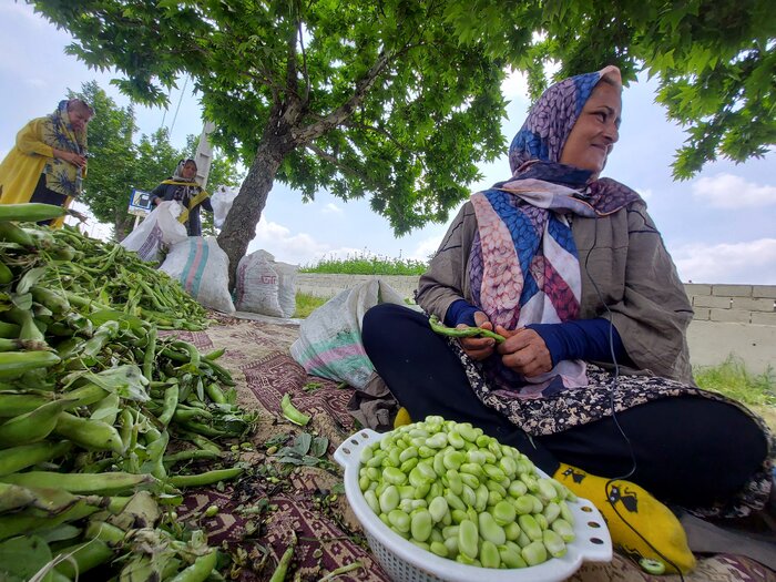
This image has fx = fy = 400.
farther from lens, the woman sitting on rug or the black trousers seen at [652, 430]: The woman sitting on rug.
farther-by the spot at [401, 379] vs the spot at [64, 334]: 27 cm.
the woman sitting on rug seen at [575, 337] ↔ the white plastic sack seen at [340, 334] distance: 66 cm.
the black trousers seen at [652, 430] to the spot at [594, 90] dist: 72 cm.
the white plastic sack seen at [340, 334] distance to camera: 119 cm.
